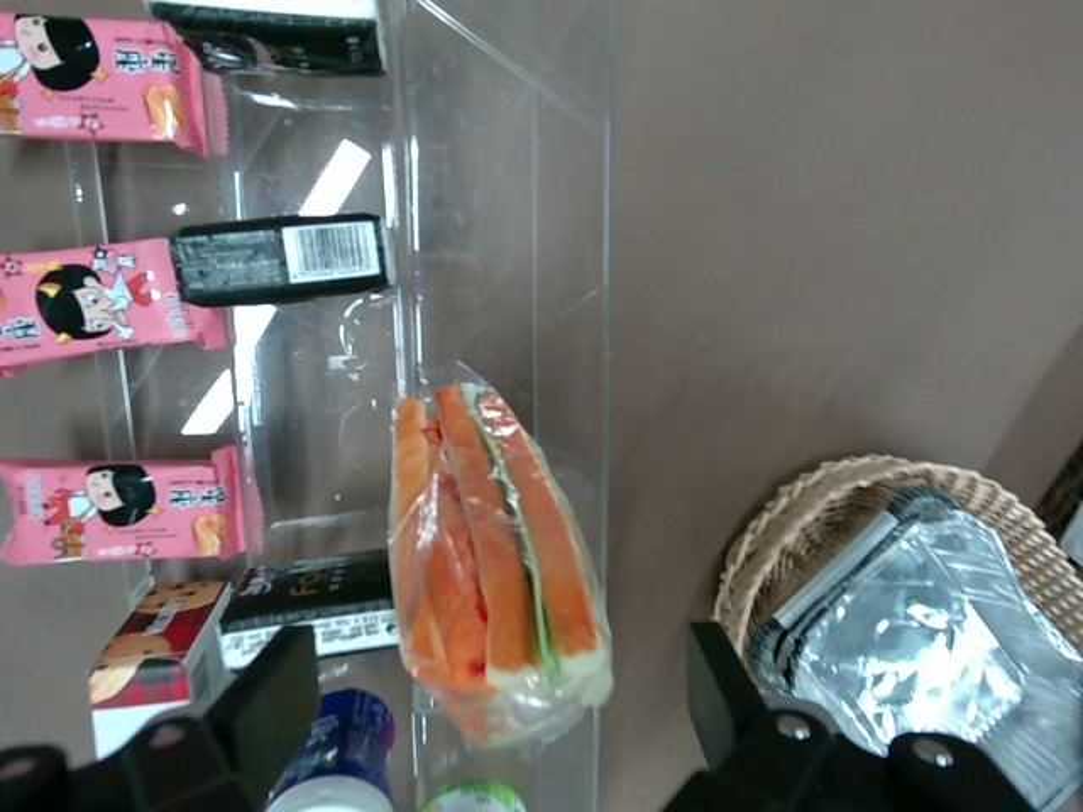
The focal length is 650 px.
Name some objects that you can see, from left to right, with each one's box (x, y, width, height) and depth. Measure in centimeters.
1. pink snack packet: [0, 447, 245, 118]; 30.8 cm
2. pink snack packet: [0, 239, 228, 138]; 29.1 cm
3. pink snack packet: [0, 12, 210, 142]; 27.6 cm
4. clear acrylic tray: [66, 0, 545, 812]; 37.2 cm
5. red white small box: [88, 582, 142, 176]; 29.2 cm
6. black snack package: [169, 215, 219, 91]; 23.3 cm
7. black snack package: [220, 548, 178, 122]; 26.5 cm
8. plastic-wrapped orange sandwich: [391, 382, 222, 364]; 16.4 cm
9. woven wicker basket: [714, 457, 369, 198]; 38.1 cm
10. silver plastic pouch: [748, 487, 335, 322]; 42.4 cm

